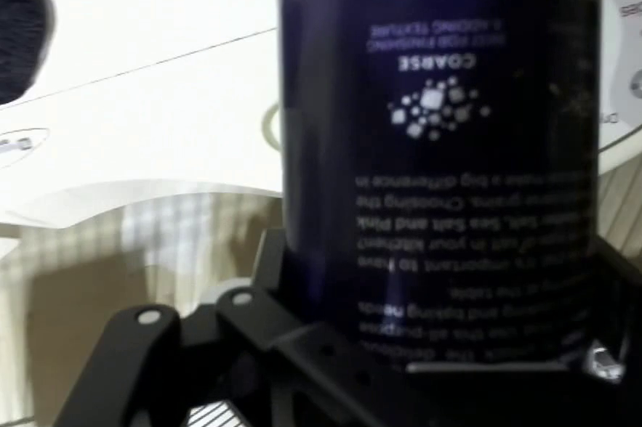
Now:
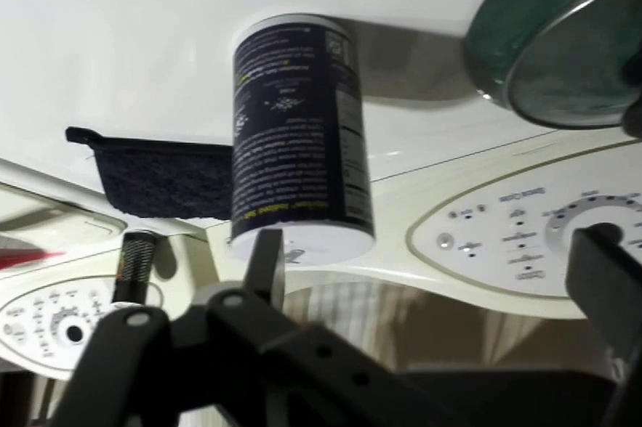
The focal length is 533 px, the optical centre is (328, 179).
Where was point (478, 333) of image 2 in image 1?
hidden
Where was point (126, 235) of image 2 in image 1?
out of view
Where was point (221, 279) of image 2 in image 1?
out of view
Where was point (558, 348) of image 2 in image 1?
hidden
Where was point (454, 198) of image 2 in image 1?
hidden
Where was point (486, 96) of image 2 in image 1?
out of view
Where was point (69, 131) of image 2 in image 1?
out of view
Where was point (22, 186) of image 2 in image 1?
out of view
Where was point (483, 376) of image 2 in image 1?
on the gripper
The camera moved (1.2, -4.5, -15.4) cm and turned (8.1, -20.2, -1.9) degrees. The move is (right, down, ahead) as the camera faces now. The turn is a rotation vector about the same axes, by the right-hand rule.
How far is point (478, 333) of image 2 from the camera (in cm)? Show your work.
Match in image 1: hidden, so can't triangulate
Depth by eye: about 77.4 cm
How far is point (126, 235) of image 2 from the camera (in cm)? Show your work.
Match in image 1: out of view, so can't triangulate
Depth by eye: about 68.5 cm
